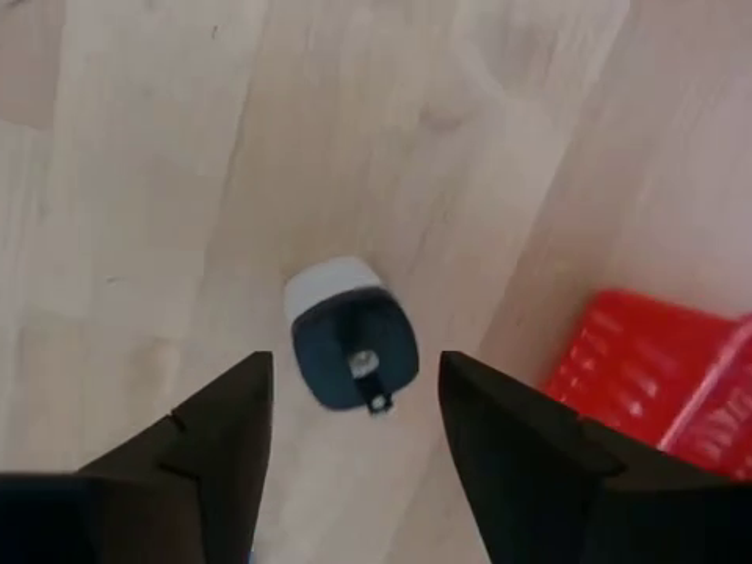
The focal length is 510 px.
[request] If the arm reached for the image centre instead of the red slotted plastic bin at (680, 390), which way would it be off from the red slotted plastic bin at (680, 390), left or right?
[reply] left
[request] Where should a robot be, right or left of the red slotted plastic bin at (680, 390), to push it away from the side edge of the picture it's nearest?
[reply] right
